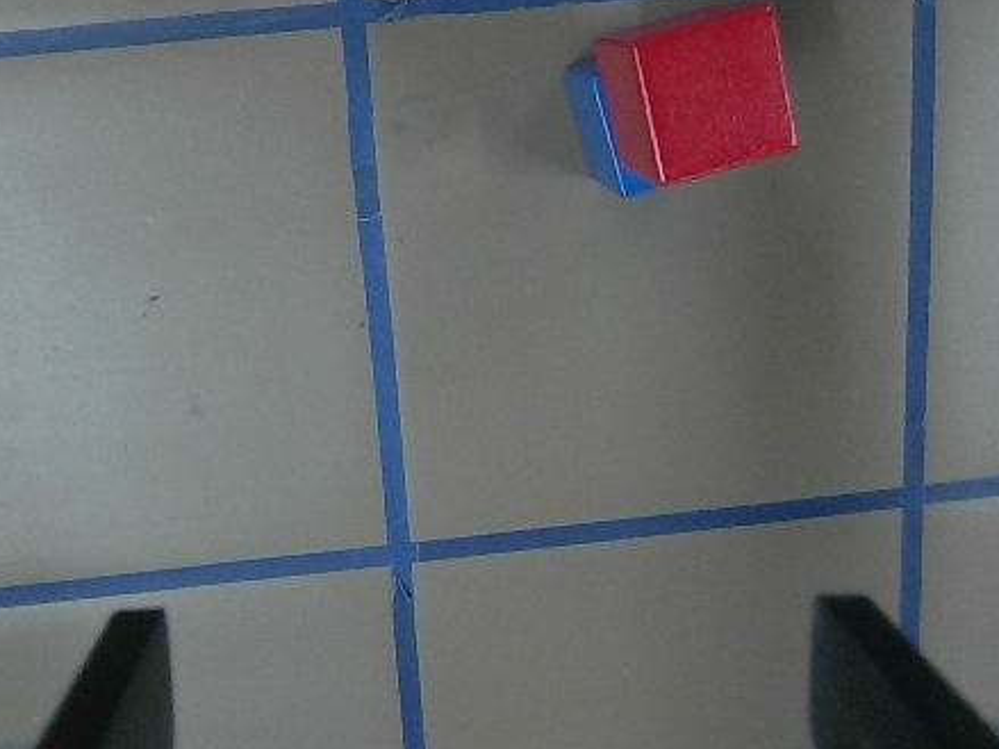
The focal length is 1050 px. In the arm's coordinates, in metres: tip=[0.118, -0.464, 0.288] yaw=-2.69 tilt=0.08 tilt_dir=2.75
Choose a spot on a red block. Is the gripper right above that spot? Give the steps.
Red block: pixel (697, 89)
Going straight down, the gripper lands at: (400, 277)
Gap right in the image ≈ 0.097 m
Gap up in the image ≈ 0.079 m
Image right, in the arm's axes = (cos(yaw), sin(yaw)) = (cos(-2.69), sin(-2.69)) = (-0.900, -0.436)
Image up, in the arm's axes = (-sin(yaw), cos(yaw)) = (0.436, -0.900)
Move = gap right × image right + gap up × image up = 0.097 × (-0.900, -0.436) + 0.079 × (0.436, -0.900) = (-0.053, -0.113) m
Target = tip + move = (0.118, -0.464) + (-0.053, -0.113) = (0.065, -0.577) m
Distance to move = √((-0.053)² + (-0.113)²) = 0.125 m
Lined up (within 0.02 m)? 0.125 ≥ 0.02, so no
